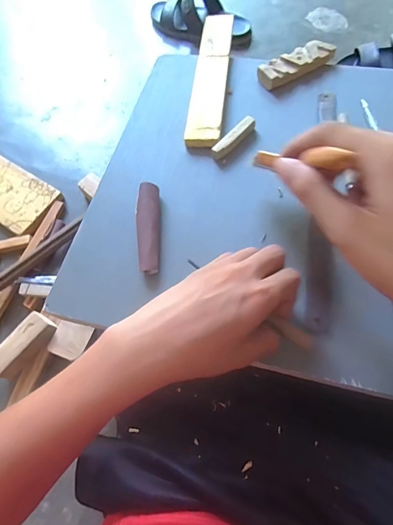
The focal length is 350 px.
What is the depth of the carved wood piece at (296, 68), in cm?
46.8
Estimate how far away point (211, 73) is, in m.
0.467
